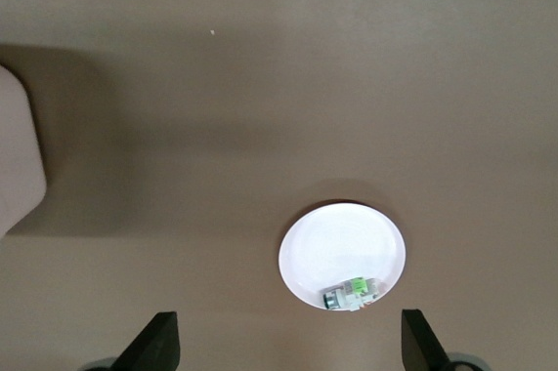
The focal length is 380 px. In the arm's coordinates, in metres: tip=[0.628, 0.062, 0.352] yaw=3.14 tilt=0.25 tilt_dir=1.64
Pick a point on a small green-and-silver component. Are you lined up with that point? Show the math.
Small green-and-silver component: pixel (352, 292)
Spot straight below the gripper: (298, 128)
Gap right in the picture ~ 0.073 m
Gap up in the picture ~ -0.242 m
Picture right, in the arm's axes = (cos(yaw), sin(yaw)) = (cos(3.14), sin(3.14)) = (-1.000, 0.002)
Picture up, in the arm's axes = (-sin(yaw), cos(yaw)) = (-0.002, -1.000)
Move = gap right * picture right + gap up * picture up = 0.073 * (-1.000, 0.002) + (-0.242) * (-0.002, -1.000) = (-0.073, 0.242) m
Target = tip + move = (0.628, 0.062) + (-0.073, 0.242) = (0.555, 0.304) m
Length of the move = sqrt((-0.073)**2 + 0.242**2) = 0.253 m
Lined up (within 0.02 m)? 0.253 >= 0.02, so no
